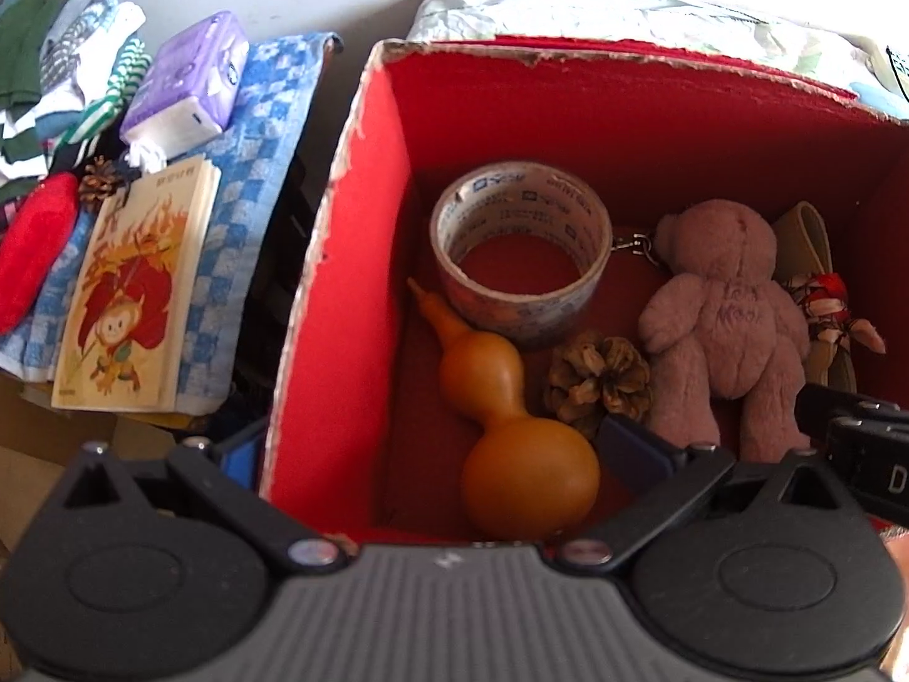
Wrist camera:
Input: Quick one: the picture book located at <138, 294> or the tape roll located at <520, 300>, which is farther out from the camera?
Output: The picture book
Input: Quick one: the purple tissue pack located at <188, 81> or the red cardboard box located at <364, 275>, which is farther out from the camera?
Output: The purple tissue pack
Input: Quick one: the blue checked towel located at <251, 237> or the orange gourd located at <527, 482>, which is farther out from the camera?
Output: The blue checked towel
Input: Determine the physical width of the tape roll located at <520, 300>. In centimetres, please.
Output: 8.2 cm
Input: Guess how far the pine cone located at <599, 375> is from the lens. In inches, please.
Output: 7.7 in
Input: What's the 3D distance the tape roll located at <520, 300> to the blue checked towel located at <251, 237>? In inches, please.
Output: 8.9 in
